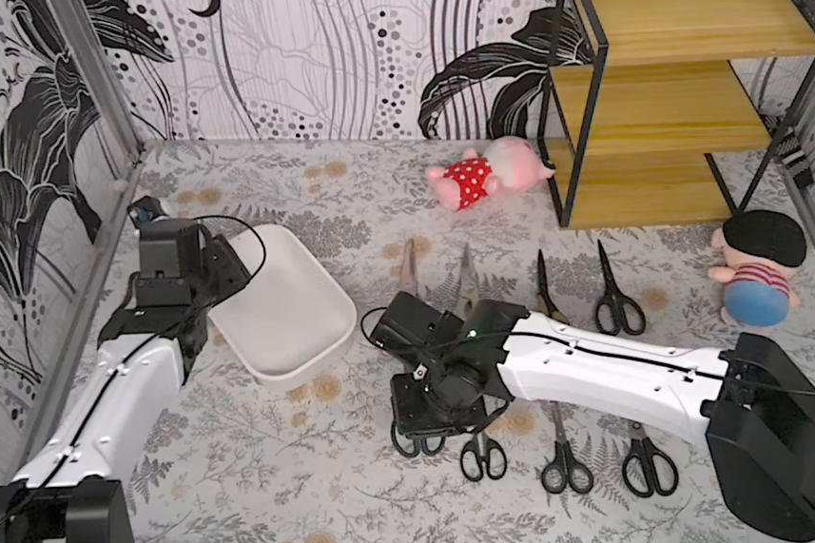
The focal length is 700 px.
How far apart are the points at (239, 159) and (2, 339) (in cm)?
46.2
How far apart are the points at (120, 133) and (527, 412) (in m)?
0.835
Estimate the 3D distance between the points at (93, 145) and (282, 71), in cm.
34.0
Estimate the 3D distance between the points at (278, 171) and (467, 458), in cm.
58.4
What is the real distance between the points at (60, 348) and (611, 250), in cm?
85.3
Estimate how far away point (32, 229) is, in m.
0.986
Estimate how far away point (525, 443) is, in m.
0.896
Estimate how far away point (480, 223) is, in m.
1.133
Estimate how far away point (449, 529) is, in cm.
82.7
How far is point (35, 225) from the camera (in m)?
0.989
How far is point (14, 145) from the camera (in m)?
0.939
